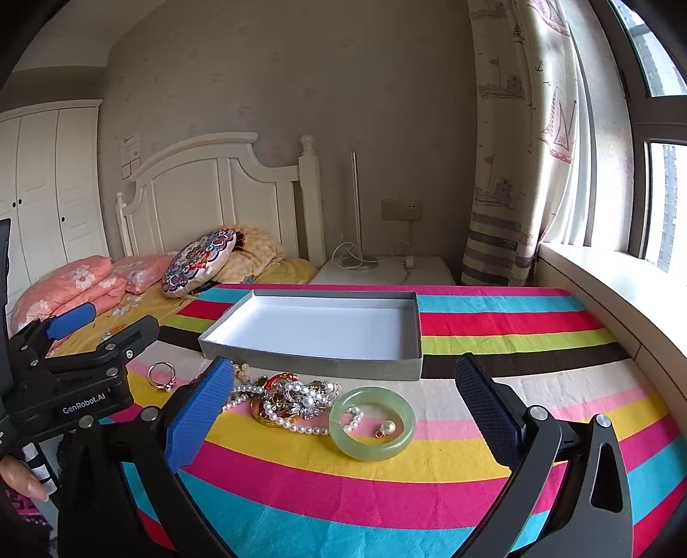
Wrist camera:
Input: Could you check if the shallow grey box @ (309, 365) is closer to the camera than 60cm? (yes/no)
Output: yes
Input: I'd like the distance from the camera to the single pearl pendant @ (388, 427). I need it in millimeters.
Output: around 211mm
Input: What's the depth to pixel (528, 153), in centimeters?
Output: around 54.8cm
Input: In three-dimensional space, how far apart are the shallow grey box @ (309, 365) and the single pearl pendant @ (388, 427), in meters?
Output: around 0.118m
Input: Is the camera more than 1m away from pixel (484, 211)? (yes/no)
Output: no
